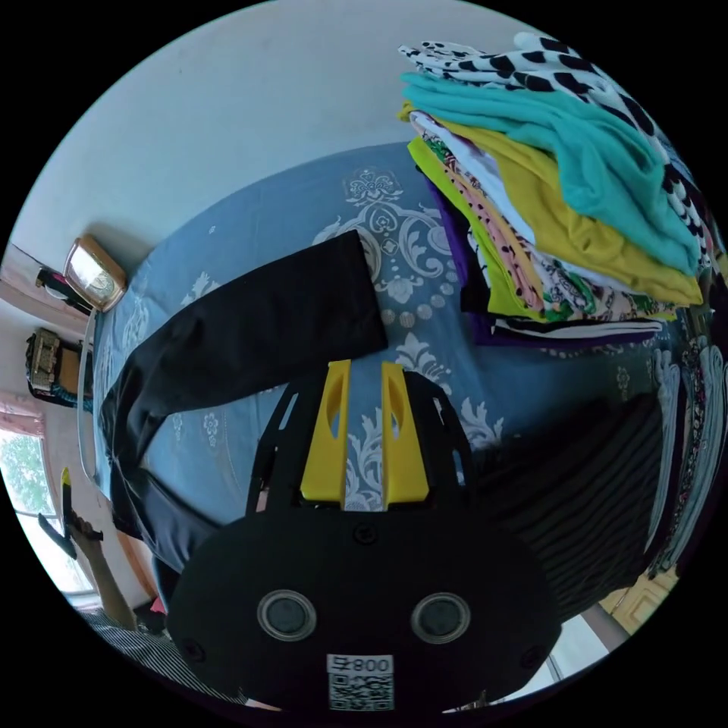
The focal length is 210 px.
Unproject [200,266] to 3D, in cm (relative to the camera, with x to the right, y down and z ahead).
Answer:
(-35.5, -22.2, 34.0)

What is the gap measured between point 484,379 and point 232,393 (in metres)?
0.330

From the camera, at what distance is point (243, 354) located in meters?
0.274

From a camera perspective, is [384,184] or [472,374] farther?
[384,184]

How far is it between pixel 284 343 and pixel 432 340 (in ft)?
0.602

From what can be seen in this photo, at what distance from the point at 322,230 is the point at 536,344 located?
33.0cm

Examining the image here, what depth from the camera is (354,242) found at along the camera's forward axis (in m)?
0.266

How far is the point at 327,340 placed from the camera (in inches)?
9.96

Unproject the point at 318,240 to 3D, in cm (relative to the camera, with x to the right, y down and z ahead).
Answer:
(-7.4, -20.0, 28.7)

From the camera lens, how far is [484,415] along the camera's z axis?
209mm

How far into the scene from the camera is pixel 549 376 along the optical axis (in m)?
0.198

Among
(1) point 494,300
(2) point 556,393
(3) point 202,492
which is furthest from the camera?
(3) point 202,492

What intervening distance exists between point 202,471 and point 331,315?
328 millimetres

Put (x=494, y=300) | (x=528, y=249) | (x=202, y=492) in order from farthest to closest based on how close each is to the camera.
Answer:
(x=202, y=492)
(x=494, y=300)
(x=528, y=249)

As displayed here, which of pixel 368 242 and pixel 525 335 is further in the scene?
pixel 368 242

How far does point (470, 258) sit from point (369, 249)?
143 mm

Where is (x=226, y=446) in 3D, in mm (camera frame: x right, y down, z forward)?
(-208, 111, 264)

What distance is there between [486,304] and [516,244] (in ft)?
0.214

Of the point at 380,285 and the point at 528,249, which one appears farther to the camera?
the point at 380,285

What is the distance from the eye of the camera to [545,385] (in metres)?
0.198

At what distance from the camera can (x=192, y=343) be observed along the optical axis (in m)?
0.305

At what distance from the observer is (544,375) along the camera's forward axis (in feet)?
0.656

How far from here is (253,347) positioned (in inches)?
10.70
